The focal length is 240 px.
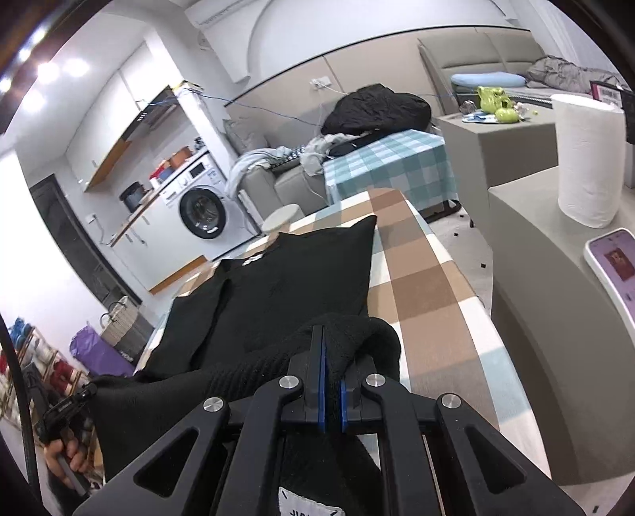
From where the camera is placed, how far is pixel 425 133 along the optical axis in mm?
1110

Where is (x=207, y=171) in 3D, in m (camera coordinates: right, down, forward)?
(-0.986, -0.836, 1.704)

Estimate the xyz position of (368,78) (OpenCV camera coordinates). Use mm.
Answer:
(409, -1894, 1773)

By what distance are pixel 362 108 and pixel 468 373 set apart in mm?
1793

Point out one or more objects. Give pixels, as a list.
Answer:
- phone [615, 270]
- paper roll [587, 159]
- grey cabinet [556, 337]

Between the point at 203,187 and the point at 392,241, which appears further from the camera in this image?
the point at 203,187

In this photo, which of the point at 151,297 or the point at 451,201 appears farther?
the point at 151,297

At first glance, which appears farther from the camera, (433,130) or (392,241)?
(433,130)

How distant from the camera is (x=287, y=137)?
6.738ft

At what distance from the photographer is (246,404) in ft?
0.240

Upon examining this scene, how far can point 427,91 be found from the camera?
1.832m

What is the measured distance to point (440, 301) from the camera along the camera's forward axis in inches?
8.97

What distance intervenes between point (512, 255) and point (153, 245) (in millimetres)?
2738

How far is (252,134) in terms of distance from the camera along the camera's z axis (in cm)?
174.5

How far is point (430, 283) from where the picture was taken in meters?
0.252

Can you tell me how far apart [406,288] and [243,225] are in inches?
78.10

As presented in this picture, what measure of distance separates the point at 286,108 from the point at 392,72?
1.143 meters

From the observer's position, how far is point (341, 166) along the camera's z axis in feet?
4.042
